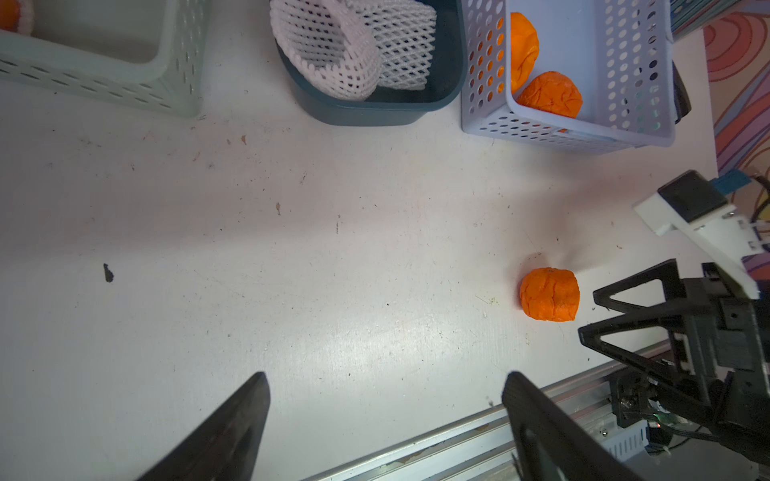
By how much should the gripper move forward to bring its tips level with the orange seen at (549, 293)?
Approximately 17.6 cm

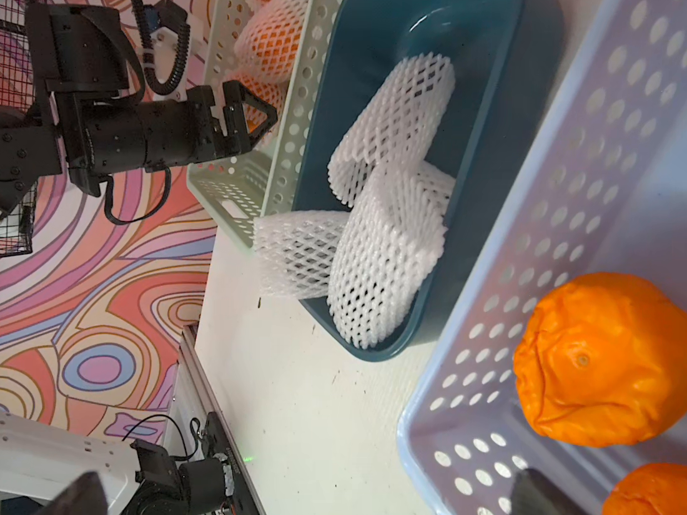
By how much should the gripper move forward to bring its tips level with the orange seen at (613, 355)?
Approximately 7.1 cm

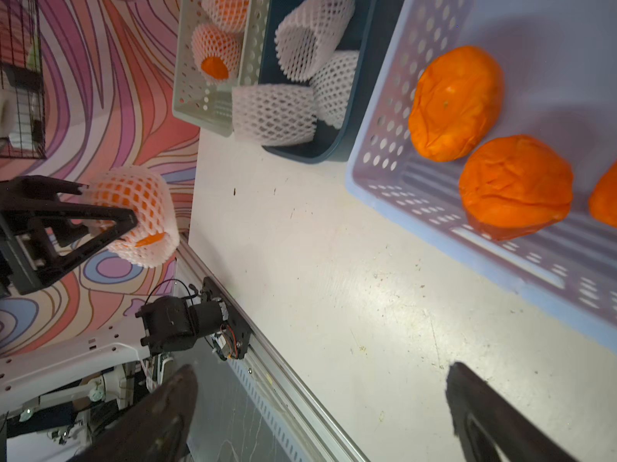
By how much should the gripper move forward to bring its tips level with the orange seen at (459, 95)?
Approximately 15.2 cm

